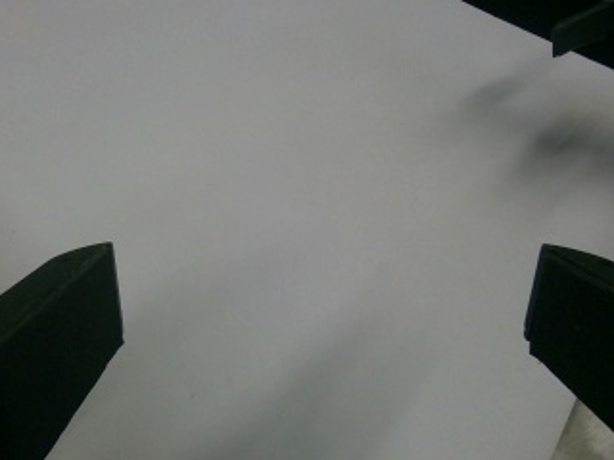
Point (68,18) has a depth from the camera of 0.35 m.
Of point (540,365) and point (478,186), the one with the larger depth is point (478,186).
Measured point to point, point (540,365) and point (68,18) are 0.44 m apart.
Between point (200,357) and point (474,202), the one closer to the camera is point (200,357).
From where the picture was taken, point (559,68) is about 0.49 m away.
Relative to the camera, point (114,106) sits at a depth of 0.30 m.
